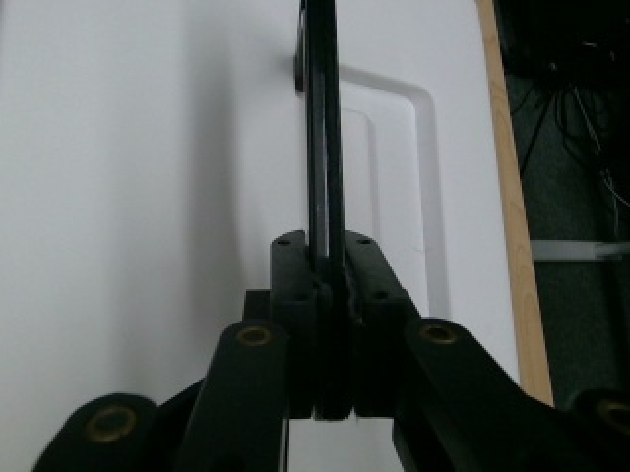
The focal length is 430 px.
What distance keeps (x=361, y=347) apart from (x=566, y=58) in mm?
1703

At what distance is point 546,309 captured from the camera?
4.728ft

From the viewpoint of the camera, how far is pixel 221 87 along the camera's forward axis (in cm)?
26.2

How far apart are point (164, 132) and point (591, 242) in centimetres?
169.7

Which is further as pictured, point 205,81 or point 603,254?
point 603,254

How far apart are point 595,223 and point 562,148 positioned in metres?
0.30

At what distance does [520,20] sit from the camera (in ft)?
4.89

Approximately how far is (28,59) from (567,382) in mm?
1666

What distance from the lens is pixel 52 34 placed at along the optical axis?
236 millimetres

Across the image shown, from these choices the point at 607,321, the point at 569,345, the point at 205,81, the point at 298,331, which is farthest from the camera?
the point at 607,321

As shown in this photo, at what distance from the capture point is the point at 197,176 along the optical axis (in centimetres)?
24.8

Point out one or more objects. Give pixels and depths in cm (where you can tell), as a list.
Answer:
- handle (321, 118)
- white lid (113, 197): 23.2 cm

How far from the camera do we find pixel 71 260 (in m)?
0.22

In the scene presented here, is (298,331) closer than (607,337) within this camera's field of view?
Yes

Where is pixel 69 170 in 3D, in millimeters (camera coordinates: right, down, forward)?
(-136, -37, 227)

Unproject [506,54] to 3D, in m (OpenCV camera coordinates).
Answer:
(0.654, -0.625, 1.508)

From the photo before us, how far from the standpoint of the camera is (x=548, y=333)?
4.702 ft

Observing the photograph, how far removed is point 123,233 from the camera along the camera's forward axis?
230 mm
